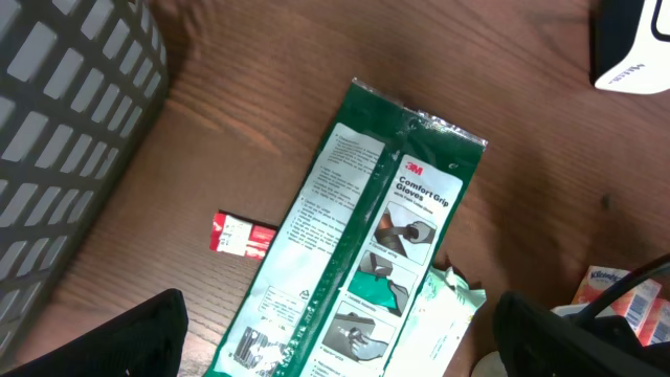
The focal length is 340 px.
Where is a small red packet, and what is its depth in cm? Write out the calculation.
Position in the image: (243, 237)
Edges: (212, 229), (269, 244)
Span in pixels = √((269 - 212)² + (244 - 229)²) = 59 px
Actual span ≈ 5.3 cm
Depth = focal length × actual span / span in pixels = 340 × 5.3 / 59 = 30.5 cm
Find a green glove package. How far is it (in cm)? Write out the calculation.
Position in the image: (317, 326)
Edges: (281, 226), (419, 295)
Span in pixels = √((419 - 281)² + (295 - 226)²) = 154 px
Actual span ≈ 13.2 cm
Depth = focal length × actual span / span in pixels = 340 × 13.2 / 154 = 29.1 cm
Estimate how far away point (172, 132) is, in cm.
31.2
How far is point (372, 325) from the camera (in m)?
0.28
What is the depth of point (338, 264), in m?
0.29
